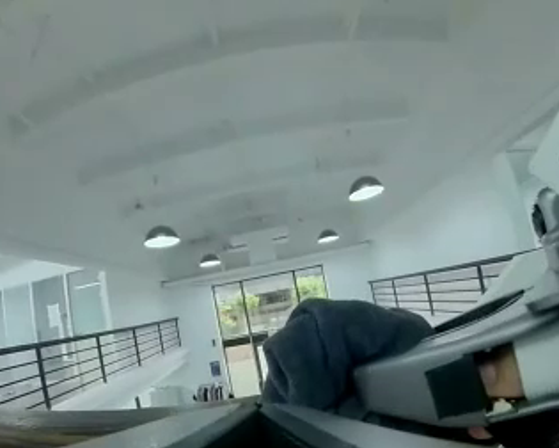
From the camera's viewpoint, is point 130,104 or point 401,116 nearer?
point 130,104

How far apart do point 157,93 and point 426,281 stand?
540.2cm

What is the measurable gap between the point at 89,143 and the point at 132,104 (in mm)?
954

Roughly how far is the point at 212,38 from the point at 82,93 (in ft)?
5.176

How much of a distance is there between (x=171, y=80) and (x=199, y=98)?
467 millimetres

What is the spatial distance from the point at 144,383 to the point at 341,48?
6.340m

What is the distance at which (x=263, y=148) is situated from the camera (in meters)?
4.539

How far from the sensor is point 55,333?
13.989ft

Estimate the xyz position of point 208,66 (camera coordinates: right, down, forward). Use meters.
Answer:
(-0.765, -1.813, 2.868)

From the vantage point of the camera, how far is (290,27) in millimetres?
2643

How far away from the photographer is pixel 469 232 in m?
3.725

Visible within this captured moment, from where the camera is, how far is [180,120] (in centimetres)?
353.9

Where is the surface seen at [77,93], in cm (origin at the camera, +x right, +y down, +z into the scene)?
(-223.5, -158.8, 251.3)

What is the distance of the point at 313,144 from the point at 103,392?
5363 millimetres

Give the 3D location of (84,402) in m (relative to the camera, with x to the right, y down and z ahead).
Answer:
(-2.699, 2.393, 2.630)

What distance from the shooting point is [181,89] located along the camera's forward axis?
3076 millimetres

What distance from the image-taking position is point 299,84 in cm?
346.4

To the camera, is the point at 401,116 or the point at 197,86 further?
the point at 401,116

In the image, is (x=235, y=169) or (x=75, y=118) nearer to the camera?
(x=75, y=118)

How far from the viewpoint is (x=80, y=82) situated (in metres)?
2.423

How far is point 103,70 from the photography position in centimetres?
242.7
